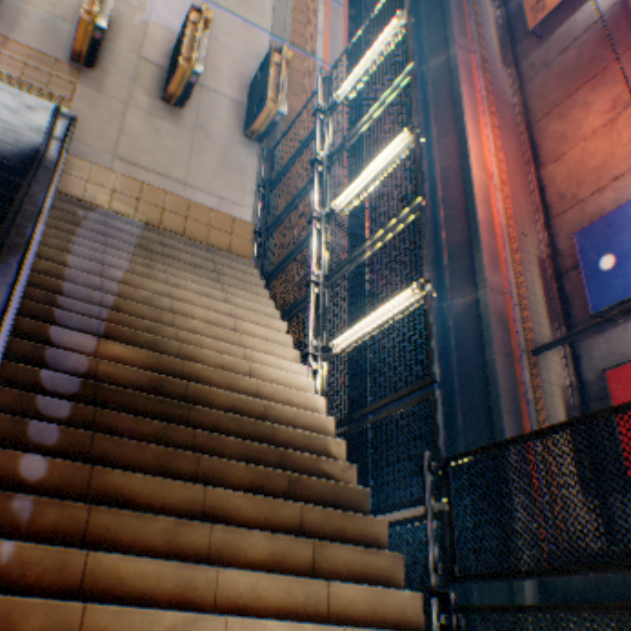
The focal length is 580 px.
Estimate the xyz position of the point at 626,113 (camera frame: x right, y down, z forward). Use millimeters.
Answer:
(8699, -5670, 17510)

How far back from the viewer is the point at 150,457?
529cm

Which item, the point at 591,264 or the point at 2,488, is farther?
the point at 591,264

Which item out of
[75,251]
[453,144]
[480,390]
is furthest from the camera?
[453,144]

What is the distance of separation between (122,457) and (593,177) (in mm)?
16813

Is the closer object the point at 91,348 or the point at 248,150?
the point at 91,348

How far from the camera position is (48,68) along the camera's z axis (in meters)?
11.4

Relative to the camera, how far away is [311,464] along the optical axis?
649cm

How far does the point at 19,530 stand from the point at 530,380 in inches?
540

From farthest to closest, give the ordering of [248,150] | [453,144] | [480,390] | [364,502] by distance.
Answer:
[453,144], [480,390], [248,150], [364,502]

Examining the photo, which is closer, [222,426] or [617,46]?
[222,426]

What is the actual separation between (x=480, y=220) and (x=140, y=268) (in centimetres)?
1141

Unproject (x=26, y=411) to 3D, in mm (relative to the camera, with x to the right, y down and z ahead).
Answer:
(-2662, 889, 5097)

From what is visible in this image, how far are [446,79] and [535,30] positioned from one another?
12.4 ft

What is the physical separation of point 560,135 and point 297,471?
55.7 ft

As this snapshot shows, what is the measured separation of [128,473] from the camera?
191 inches

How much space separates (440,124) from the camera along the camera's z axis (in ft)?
66.0

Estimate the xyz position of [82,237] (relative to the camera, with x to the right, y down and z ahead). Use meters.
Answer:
(-3.80, -1.25, 9.18)

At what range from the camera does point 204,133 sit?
511 inches

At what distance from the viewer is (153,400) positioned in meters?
6.05

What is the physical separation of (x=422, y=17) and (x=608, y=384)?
15.7 m

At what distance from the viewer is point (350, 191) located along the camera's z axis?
371 inches

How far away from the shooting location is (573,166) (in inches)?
731
